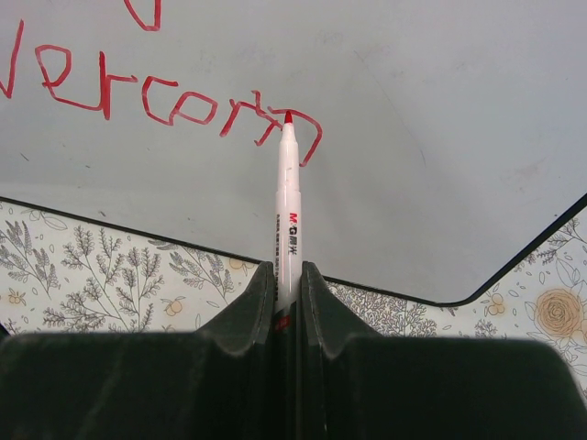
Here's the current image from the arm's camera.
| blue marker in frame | no |
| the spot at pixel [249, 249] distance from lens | 0.29 m |
